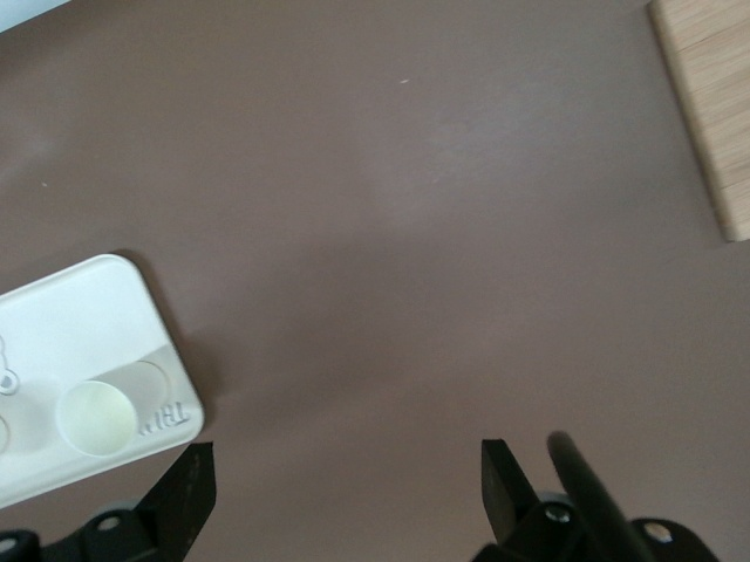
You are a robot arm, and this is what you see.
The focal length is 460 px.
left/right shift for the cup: left: 0.261m
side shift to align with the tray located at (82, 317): left: 0.304m
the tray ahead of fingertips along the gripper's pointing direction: 0.325m
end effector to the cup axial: 0.265m
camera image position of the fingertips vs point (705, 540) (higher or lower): higher
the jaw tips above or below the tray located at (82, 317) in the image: below
